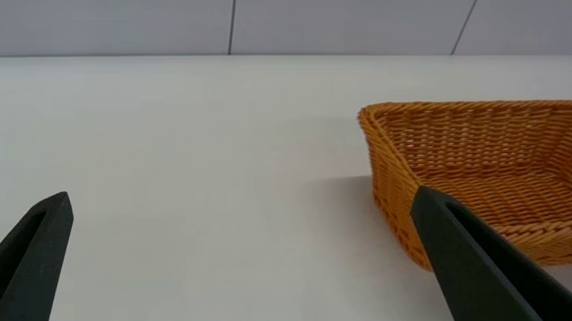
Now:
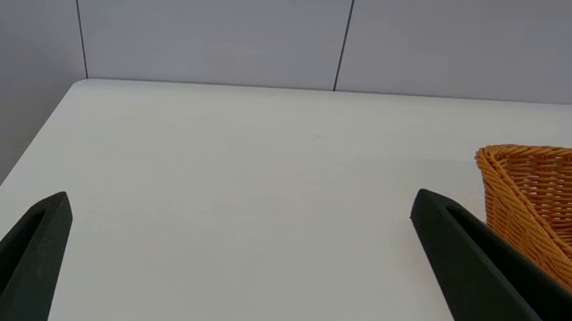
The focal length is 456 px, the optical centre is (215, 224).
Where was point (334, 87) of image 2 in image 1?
[228, 50]
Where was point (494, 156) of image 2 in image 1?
[374, 115]
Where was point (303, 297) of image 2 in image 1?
[213, 268]
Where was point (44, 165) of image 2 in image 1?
out of view
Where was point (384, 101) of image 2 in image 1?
[278, 62]
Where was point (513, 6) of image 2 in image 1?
out of view
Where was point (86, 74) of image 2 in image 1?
out of view
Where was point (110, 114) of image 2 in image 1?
out of view
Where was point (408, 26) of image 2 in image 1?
out of view
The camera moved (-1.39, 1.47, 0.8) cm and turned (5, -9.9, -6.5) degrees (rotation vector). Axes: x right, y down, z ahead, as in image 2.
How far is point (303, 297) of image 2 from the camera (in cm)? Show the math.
In image 1: (213, 268)
Lens distortion: small
Without the rotation = (213, 268) rotated by (-5, 9.9, 6.5) degrees = (285, 314)
Disparity in x = 285 − 303 = -18 px
Pixels from centre = 285 − 215 = 70 px
Depth = (focal length × move right − pixels from centre × move ahead) / disparity = (456 × (-1.39) − 70 × 0.8) / (-18) = (-633.84 − 56) / (-18) = -689.84 / (-18) = 38.3 cm
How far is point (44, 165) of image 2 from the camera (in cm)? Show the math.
In image 1: out of view, so can't triangulate
Depth by eye ≈ 50.3 cm
